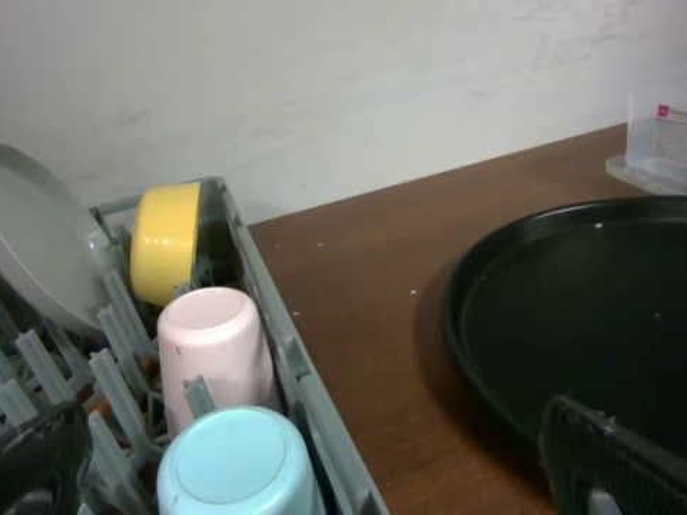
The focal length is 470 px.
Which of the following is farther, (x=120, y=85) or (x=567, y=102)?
(x=567, y=102)

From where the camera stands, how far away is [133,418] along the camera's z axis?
28.4cm

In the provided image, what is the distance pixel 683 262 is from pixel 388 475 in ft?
1.04

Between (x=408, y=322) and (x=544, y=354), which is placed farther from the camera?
(x=408, y=322)

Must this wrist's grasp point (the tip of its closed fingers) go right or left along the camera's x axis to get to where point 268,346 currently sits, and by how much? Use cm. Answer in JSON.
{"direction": "left", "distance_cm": 3.9}

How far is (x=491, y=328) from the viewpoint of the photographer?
37.1 centimetres

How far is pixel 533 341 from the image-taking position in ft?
1.16

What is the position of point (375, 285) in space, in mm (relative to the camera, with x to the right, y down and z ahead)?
(31, 27, 455)

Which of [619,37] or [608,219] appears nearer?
[608,219]

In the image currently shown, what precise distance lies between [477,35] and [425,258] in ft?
1.08

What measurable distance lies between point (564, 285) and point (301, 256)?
267mm

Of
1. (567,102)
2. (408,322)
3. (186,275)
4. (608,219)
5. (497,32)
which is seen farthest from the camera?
(567,102)

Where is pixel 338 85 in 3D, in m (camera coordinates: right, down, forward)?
(-0.007, -0.217, 0.585)

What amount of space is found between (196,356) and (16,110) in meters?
0.43

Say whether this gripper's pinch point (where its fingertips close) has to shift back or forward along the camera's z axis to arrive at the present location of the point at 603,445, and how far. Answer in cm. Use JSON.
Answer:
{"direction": "back", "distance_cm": 1.8}

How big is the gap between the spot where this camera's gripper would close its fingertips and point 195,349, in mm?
165

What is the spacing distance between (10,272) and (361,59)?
17.93 inches

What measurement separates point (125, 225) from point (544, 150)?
0.58 m

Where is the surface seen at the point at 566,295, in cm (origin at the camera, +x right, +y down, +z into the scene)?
(18.3, 3.1, 39.2)

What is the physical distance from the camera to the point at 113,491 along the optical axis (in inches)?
9.27

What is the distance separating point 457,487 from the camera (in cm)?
26.4

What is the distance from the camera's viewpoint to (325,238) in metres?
0.56

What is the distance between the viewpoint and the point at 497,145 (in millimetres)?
692

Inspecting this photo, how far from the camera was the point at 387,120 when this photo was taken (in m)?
0.62

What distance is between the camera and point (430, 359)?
14.00 inches

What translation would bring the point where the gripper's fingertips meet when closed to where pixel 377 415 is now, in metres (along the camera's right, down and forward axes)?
(0.029, 0.073, 0.221)

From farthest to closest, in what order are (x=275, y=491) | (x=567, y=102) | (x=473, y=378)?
(x=567, y=102) → (x=473, y=378) → (x=275, y=491)
